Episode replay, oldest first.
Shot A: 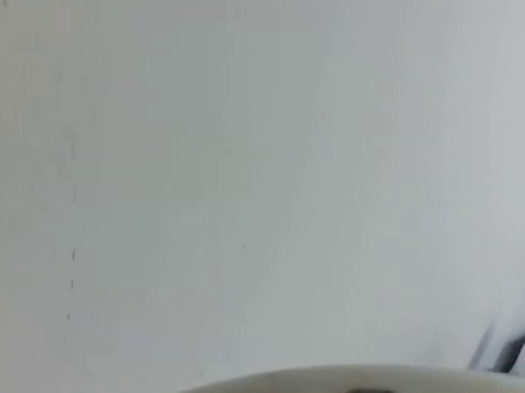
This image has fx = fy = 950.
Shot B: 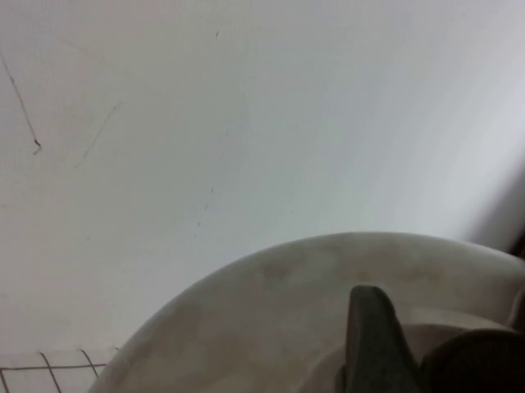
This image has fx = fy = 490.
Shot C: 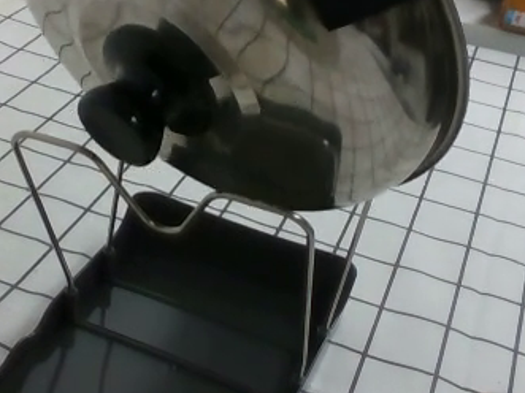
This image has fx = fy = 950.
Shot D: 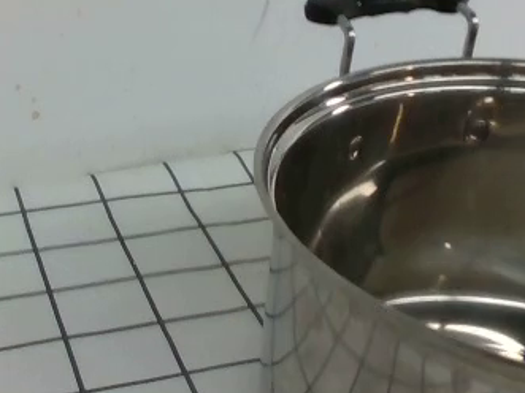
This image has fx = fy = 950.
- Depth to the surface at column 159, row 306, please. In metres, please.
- 0.456 meters
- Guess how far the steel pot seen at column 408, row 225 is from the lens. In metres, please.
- 0.450 meters
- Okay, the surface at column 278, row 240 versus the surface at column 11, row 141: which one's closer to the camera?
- the surface at column 278, row 240
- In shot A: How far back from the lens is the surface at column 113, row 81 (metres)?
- 0.482 meters
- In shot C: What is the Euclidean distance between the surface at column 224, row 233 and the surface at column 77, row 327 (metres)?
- 0.114 meters
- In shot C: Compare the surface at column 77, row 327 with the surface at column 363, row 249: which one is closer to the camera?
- the surface at column 77, row 327
